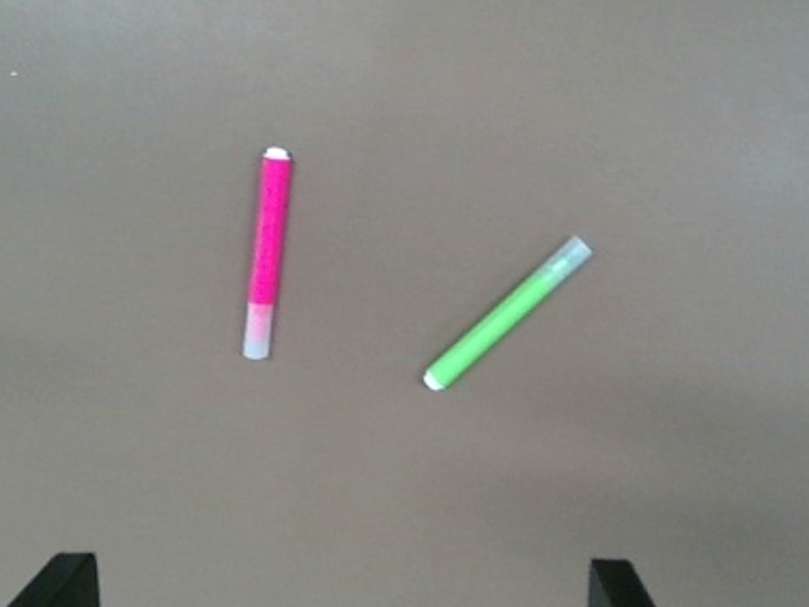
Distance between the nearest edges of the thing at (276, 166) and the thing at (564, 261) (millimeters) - 101 mm
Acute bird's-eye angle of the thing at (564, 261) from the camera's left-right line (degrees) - 44 degrees
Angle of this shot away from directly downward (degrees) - 11 degrees
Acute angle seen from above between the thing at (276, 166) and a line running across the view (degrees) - 82 degrees
